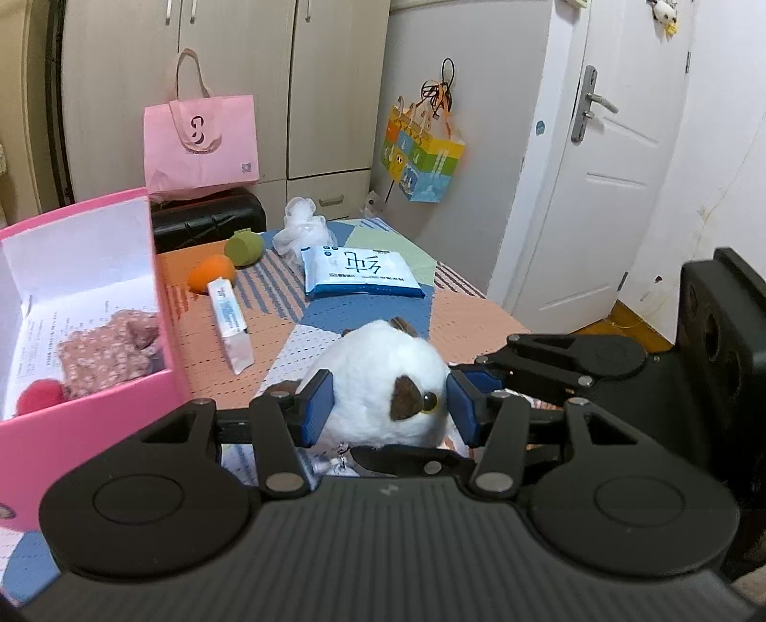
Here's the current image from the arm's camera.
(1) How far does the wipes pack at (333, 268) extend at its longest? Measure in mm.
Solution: 118 mm.
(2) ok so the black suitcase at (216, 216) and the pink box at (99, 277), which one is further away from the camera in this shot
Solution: The black suitcase.
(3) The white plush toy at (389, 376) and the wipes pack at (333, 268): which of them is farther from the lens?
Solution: The wipes pack.
